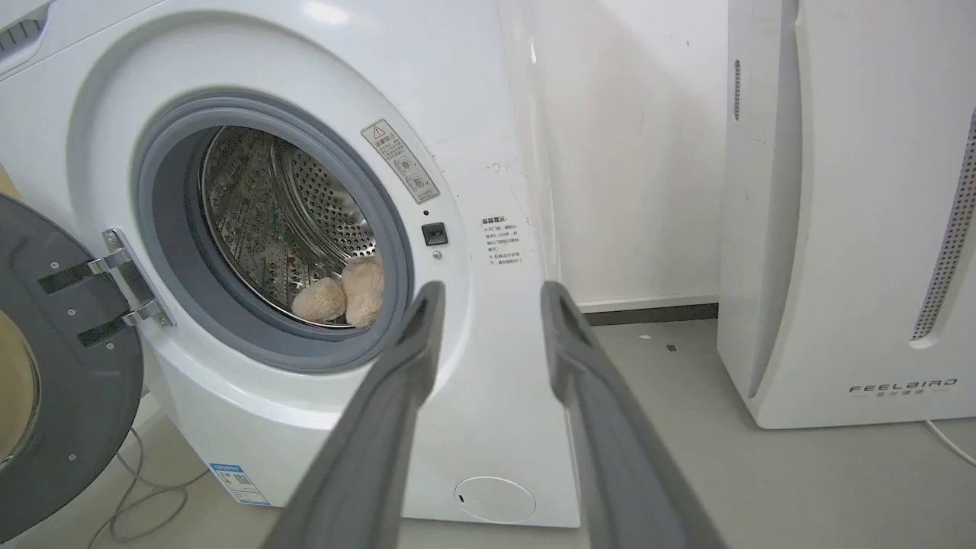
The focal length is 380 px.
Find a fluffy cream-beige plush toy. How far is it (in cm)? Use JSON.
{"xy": [316, 306], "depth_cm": 58.2}
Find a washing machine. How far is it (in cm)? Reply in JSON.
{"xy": [178, 207], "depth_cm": 46.7}
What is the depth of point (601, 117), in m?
0.744
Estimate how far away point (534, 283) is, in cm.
35.7
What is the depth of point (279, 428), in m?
0.534
